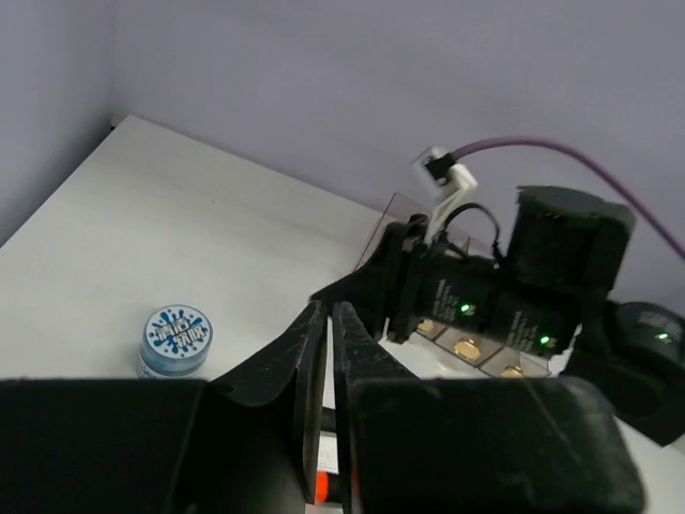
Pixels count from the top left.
The camera's distance to point (172, 161) is greater than its distance to point (99, 271) by 172 mm.
Measured point to point, point (172, 161) and point (535, 330) are 578 mm apart.
Of point (535, 330) and point (0, 345), the camera is closer to point (535, 330).
